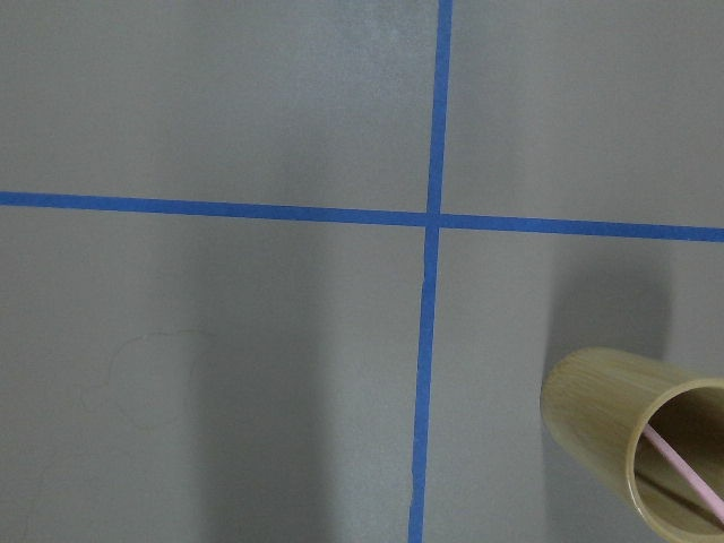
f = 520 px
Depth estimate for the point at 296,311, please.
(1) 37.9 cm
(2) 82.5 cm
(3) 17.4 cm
1

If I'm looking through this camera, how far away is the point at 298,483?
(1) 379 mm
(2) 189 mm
1

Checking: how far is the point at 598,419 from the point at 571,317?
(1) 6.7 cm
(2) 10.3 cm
2

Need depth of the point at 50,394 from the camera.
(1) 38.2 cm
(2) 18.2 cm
1

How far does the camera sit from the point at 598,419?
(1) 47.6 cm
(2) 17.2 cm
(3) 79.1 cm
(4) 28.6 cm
4

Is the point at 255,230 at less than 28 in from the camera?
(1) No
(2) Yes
2

